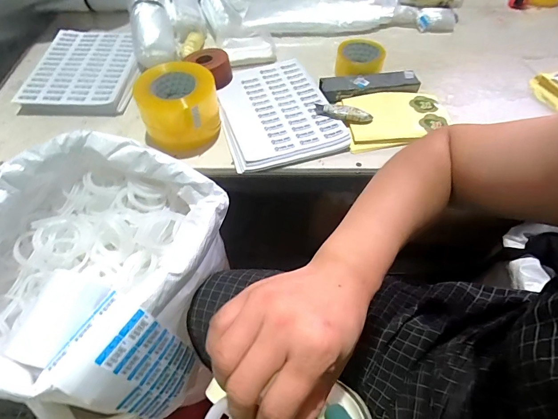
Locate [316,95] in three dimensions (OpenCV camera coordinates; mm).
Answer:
(76, -232, 694)

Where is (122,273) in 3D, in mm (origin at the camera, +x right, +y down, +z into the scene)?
(-246, 101, 532)

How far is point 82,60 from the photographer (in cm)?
76.3

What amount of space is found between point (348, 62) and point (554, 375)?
622 millimetres

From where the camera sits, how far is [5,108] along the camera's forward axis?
70.1 centimetres

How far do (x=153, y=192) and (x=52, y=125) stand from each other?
0.292 meters

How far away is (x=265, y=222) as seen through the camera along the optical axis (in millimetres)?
1124

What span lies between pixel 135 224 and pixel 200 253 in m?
0.148

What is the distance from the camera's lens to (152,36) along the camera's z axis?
2.477 ft

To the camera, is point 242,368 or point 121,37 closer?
point 242,368

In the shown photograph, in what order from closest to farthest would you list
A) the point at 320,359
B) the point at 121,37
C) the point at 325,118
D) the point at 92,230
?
1. the point at 320,359
2. the point at 92,230
3. the point at 325,118
4. the point at 121,37

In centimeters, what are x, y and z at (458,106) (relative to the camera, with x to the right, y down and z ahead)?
(37.1, -21.3, 70.5)

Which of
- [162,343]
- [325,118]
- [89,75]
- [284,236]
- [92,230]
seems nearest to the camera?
[162,343]

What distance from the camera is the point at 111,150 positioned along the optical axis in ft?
1.735

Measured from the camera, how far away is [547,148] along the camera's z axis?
0.921 feet

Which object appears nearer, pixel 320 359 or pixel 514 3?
pixel 320 359

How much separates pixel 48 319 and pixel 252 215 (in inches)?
25.96

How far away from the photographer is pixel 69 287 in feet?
1.814

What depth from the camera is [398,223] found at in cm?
31.5

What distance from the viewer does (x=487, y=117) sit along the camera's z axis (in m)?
0.705

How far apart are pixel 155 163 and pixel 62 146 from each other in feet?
0.471

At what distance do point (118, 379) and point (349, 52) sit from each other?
0.768 metres

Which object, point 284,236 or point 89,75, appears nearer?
point 89,75
